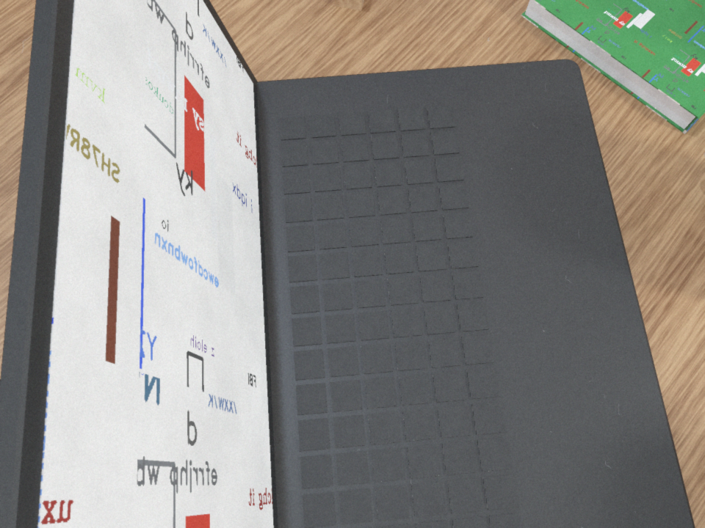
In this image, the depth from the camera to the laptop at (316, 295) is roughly 0.374 meters.
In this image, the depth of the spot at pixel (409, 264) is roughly 0.380 meters.
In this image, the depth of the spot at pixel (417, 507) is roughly 0.335 meters.
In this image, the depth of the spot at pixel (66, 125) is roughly 0.200 meters.
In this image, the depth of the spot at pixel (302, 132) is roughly 0.410 meters.
